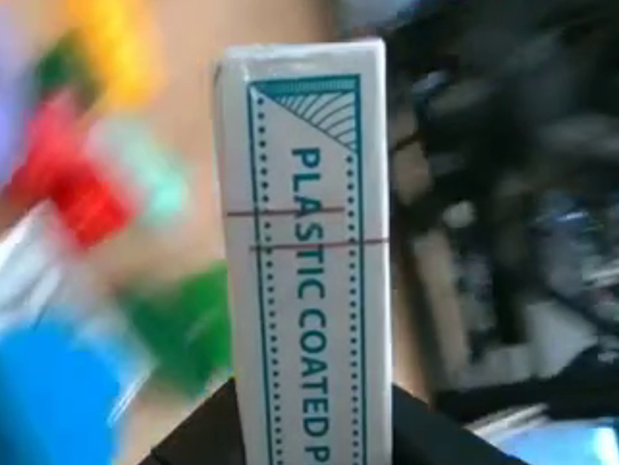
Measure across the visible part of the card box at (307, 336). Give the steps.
Physical size ≈ 1.9 cm
Edge pixels: (233, 338), (389, 334)
Size in pixels = √((389 - 233)² + (338 - 334)²) = 156 px
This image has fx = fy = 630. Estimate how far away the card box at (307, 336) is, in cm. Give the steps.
Depth = focal length · physical size / size in pixels = 630 · 1.9 / 156 = 7.7 cm
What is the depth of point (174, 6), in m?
0.404
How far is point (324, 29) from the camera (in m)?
0.614
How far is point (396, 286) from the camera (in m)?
0.626
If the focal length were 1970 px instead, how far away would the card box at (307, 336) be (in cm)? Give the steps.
Depth = focal length · physical size / size in pixels = 1970 · 1.9 / 156 = 24.0 cm
